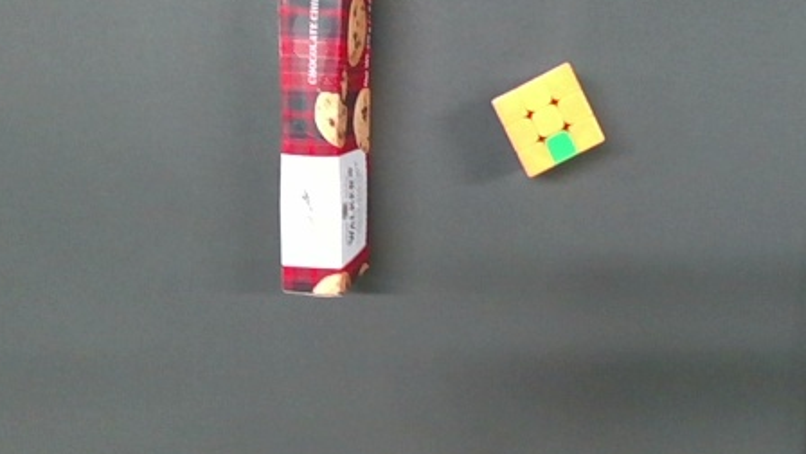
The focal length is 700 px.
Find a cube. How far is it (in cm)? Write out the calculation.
Location: (546, 116)
Endpoints: (509, 139), (588, 100)
Apparent span = √((588 − 509)² + (139 − 100)²) = 88 px
Actual span ≈ 5.7 cm
Distance from the camera = focal length × actual span / apparent span = 700 × 5.7 / 88 = 45.3 cm
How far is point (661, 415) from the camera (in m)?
0.556
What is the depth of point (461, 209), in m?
0.528
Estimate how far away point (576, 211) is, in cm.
52.5
